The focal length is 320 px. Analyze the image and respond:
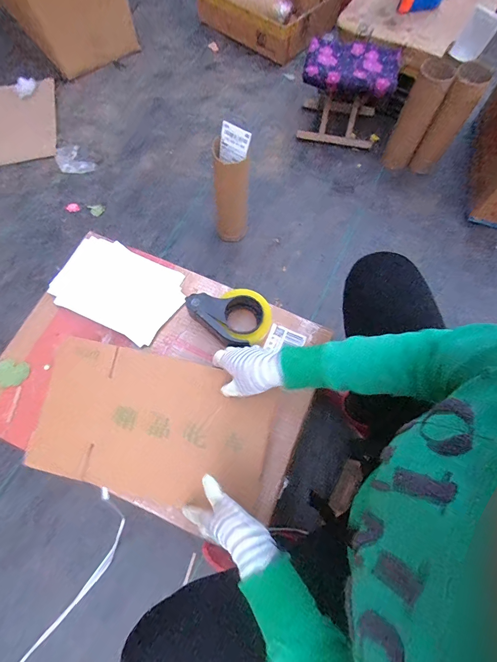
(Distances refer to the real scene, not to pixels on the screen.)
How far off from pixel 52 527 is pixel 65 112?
1.34 meters

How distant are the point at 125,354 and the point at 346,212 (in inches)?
35.52

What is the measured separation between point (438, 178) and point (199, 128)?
0.88 meters

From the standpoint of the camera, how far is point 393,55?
3.387 ft

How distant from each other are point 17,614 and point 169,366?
2.307ft

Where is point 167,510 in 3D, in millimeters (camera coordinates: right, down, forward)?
(-137, 305, 550)

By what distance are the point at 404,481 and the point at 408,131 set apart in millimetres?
1314

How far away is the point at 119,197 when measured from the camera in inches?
41.40

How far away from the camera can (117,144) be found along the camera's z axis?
1133 millimetres

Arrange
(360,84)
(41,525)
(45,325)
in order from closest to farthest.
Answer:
(45,325), (41,525), (360,84)

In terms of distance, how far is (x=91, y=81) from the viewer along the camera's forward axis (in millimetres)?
1248

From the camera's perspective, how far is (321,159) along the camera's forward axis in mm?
1147

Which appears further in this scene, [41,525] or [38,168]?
[38,168]

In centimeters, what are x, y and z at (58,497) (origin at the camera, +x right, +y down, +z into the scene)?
(-48.6, 42.7, 82.9)

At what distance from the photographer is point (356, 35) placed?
1.05 meters

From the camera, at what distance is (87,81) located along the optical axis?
4.087 ft

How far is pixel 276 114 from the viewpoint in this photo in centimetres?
123.8

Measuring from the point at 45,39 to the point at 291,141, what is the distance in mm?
969

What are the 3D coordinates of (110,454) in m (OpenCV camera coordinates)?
(-0.241, 0.215, 0.563)

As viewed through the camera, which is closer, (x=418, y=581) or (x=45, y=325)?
(x=418, y=581)

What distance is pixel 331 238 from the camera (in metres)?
1.04

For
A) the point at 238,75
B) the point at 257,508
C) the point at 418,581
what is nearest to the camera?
the point at 418,581

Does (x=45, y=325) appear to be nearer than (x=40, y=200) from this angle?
Yes
